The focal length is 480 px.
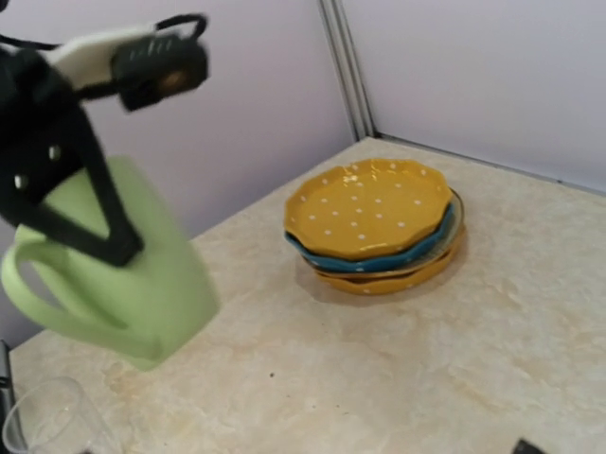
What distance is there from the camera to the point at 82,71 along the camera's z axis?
0.798 feet

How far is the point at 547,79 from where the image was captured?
562mm

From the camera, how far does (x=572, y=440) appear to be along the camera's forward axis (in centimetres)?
31.4

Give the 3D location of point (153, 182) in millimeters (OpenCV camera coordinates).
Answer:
(-226, -71, 737)

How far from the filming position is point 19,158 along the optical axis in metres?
0.212

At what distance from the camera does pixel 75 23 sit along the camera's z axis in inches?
23.57

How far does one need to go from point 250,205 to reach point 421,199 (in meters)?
0.327

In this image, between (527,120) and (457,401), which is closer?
(457,401)

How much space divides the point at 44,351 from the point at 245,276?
300mm

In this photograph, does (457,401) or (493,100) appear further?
(493,100)

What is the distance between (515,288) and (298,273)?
25.6 centimetres

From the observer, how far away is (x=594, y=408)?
1.075 ft

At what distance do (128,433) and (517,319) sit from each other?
39.6cm

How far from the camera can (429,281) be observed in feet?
1.677

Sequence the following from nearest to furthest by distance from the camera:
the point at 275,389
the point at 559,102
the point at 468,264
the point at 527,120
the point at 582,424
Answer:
1. the point at 582,424
2. the point at 275,389
3. the point at 468,264
4. the point at 559,102
5. the point at 527,120

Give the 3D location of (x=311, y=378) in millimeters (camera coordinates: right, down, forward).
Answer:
(13, 144, 446)

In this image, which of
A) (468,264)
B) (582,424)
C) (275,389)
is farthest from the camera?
(468,264)

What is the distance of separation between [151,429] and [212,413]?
6.6 centimetres

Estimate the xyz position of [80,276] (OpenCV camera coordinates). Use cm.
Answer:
(-11.1, 2.5, 23.2)

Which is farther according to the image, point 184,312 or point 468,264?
point 468,264

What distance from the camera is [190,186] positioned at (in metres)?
0.776

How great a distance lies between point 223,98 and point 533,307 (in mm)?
558

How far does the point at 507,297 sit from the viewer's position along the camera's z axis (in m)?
0.456
